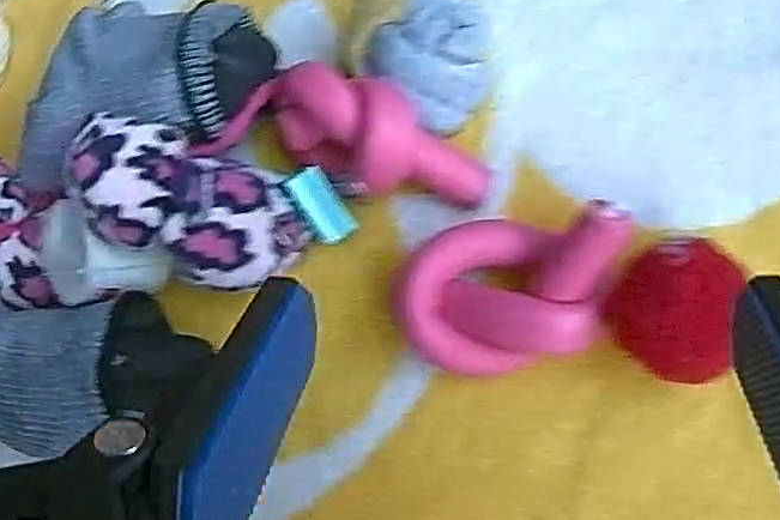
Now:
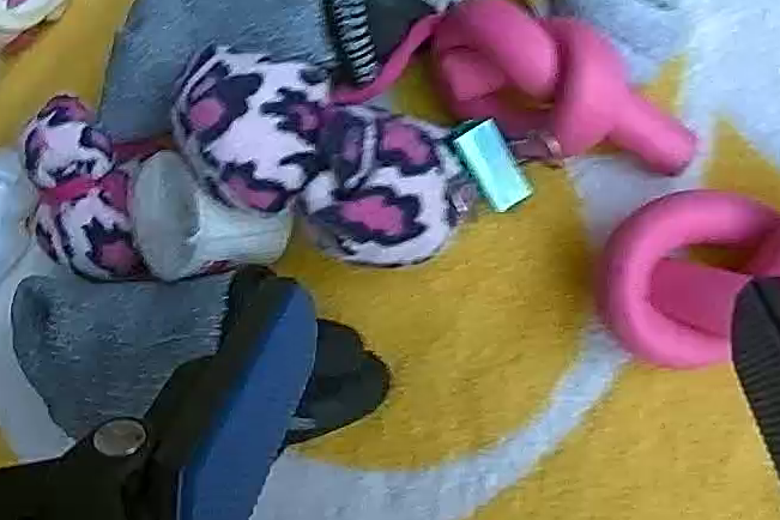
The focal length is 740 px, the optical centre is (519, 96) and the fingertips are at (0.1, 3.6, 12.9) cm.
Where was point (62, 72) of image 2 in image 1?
out of view
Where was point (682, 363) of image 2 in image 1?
[480, 373]
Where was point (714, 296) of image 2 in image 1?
[502, 314]
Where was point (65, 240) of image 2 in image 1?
out of view
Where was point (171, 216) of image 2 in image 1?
[70, 251]
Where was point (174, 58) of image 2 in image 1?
[70, 122]
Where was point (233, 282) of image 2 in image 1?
[117, 304]
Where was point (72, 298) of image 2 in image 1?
out of view
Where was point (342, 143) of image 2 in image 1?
[185, 188]
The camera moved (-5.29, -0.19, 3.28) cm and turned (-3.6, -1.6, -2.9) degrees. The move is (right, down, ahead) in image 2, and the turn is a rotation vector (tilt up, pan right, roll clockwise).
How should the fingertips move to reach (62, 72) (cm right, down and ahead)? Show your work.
Match in image 1: out of view, so can't triangulate
Depth by eye ≈ 28.2 cm
Right of the camera ≈ -20.2 cm
Down from the camera ≈ -1.1 cm
From the fingertips = (right, down, depth) − fingertips = (-20.2, -1.1, 28.2) − (0.1, 3.6, 12.9) = (-20.3, -4.7, 15.3) cm
Between the fingers? no
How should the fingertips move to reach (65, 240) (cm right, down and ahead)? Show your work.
Match in image 1: out of view, so can't triangulate
Depth by eye ≈ 20.2 cm
Right of the camera ≈ -14.6 cm
Down from the camera ≈ 4.6 cm
From the fingertips = (right, down, depth) − fingertips = (-14.6, 4.6, 20.2) − (0.1, 3.6, 12.9) = (-14.7, 1.0, 7.3) cm
Between the fingers? no
